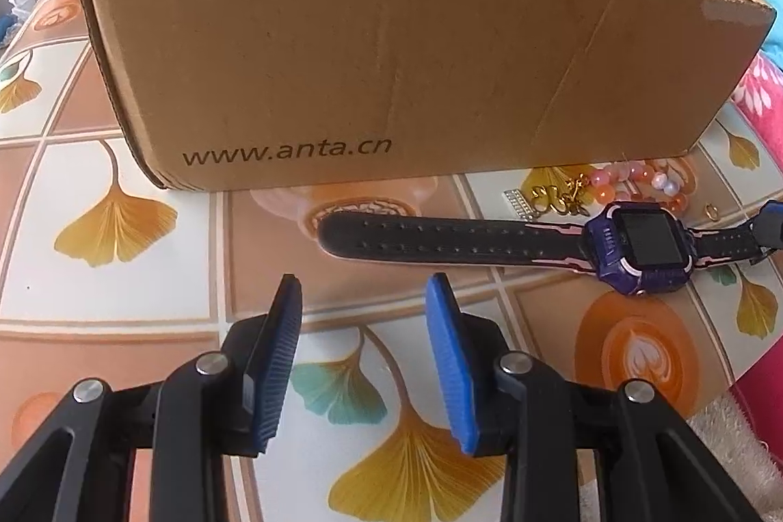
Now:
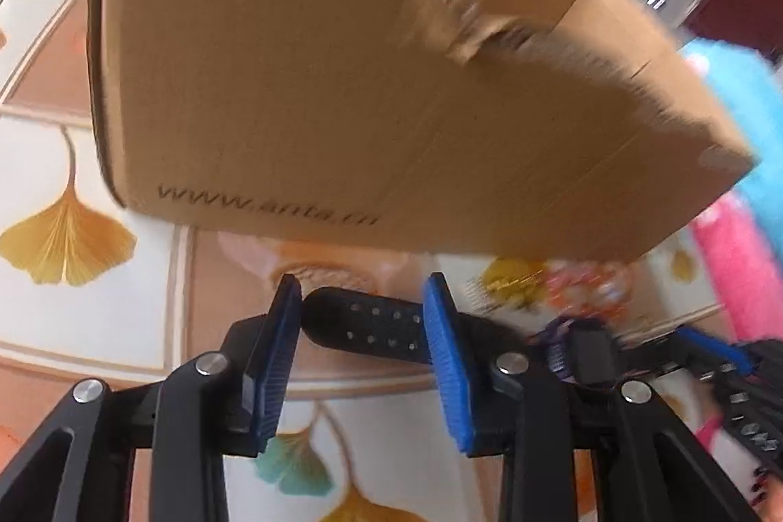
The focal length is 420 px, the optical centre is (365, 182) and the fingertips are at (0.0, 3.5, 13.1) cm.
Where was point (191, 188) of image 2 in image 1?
[211, 149]
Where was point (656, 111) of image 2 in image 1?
out of view
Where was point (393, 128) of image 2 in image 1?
[360, 40]
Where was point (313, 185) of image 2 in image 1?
[316, 120]
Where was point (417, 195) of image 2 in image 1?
[415, 108]
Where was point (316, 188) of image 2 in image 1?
[320, 122]
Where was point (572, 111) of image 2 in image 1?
out of view
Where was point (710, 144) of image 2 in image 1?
out of view
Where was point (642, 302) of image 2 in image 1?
[706, 193]
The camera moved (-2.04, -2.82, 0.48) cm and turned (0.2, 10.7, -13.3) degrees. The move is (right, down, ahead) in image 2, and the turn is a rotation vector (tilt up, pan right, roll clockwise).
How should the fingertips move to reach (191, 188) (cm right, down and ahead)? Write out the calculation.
Same point in image 1: (211, 149)
Lens distortion: small
Without the rotation = (211, 149) rotated by (-0.2, -10.7, 13.3) degrees = (128, 100)
Parallax in y = 100 − 188 = -88 px
Pixels from centre = 100 − 182 = -82 px
Depth = (focal length × move down − pixels from centre × move ahead) / parallax = (420 × (-2.82) − (-82) × 0.48) / (-88) = (-1184.4 − (-39.36)) / (-88) = -1145.04 / (-88) = 13.0 cm
Right of the camera ≈ -5.8 cm
Down from the camera ≈ 0.2 cm
Offset = (right, down, depth) − fingertips = (-5.8, 0.2, 13.0) − (0.0, 3.5, 13.1) = (-5.8, -3.3, -0.1) cm
Would the fingertips close on that exact spot? no
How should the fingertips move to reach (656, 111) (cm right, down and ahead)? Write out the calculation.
Same point in image 1: out of view, so can't triangulate
Depth ≈ 11.3 cm
Right of the camera ≈ 9.6 cm
Down from the camera ≈ -2.4 cm
Offset = (right, down, depth) − fingertips = (9.6, -2.4, 11.3) − (0.0, 3.5, 13.1) = (9.6, -5.9, -1.8) cm
Would the fingertips close on that exact spot? no
